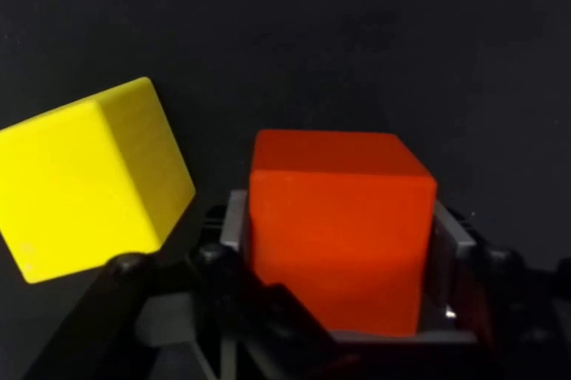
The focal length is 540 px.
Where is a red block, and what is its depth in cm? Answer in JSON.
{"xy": [343, 187], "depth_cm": 14.8}
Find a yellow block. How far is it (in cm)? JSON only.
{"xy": [78, 172], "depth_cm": 16.5}
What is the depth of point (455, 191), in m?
0.201
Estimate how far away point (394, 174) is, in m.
0.147
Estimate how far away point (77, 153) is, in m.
0.163
